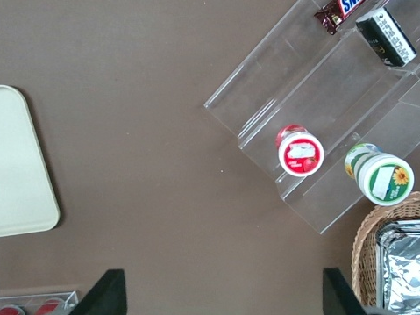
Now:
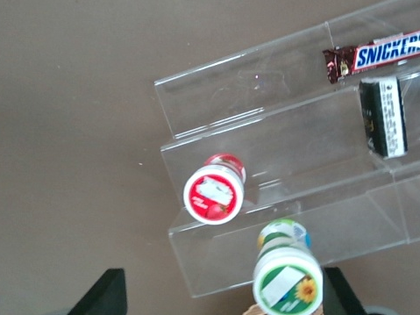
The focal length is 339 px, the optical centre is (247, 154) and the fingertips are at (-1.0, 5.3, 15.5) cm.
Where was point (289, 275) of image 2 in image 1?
[384, 172]
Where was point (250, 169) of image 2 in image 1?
[309, 128]
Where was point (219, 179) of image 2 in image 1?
[300, 141]
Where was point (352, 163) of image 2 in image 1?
[380, 83]
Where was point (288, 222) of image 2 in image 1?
[360, 146]
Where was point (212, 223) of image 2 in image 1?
[310, 173]
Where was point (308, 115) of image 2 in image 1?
[330, 67]
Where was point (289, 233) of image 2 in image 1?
[366, 151]
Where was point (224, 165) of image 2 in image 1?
[294, 132]
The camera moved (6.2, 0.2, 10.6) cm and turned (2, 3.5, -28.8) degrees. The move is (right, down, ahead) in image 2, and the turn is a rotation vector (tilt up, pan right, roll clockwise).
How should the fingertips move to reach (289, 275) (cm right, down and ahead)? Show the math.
Match in image 1: (384, 172)
Lens distortion: small
Without the rotation = (384, 172) rotated by (-2, -3.5, 28.8) degrees = (334, 241)
Shift in x = 334 - 289 = 45 px
Pixels from centre = 334 - 247 = 87 px
Depth = (focal length × move right - pixels from centre × move ahead) / shift = (339 × 6.2 - 87 × 10.6) / 45 = (2101.8 - 922.2) / 45 = 1179.6 / 45 = 26.2 cm
Right of the camera = (x - centre x) × depth / focal length = (289 - 247) × 26.2 / 339 = 3.2 cm
Down from the camera = (y - centre y) × depth / focal length = (275 - 154) × 26.2 / 339 = 9.4 cm
From the fingertips = (right, down, depth) - fingertips = (3.2, 9.4, 26.2) - (-1.0, 5.3, 15.5) = (4.2, 4.1, 10.7) cm
If I closed now, would that point be between the fingertips? no
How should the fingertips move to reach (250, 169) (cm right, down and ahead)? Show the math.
Match in image 1: (309, 128)
Lens distortion: small
Without the rotation = (309, 128) rotated by (-2, -3.5, 28.8) degrees = (291, 167)
Shift in x = 291 - 250 = 41 px
Pixels from centre = 291 - 247 = 44 px
Depth = (focal length × move right - pixels from centre × move ahead) / shift = (339 × 6.2 - 44 × 10.6) / 41 = (2101.8 - 466.4) / 41 = 1635.4 / 41 = 39.9 cm
Right of the camera = (x - centre x) × depth / focal length = (250 - 247) × 39.9 / 339 = 0.4 cm
Down from the camera = (y - centre y) × depth / focal length = (169 - 154) × 39.9 / 339 = 1.8 cm
From the fingertips = (right, down, depth) - fingertips = (0.4, 1.8, 39.9) - (-1.0, 5.3, 15.5) = (1.4, -3.5, 24.4) cm
If I closed now, would that point be between the fingertips? no
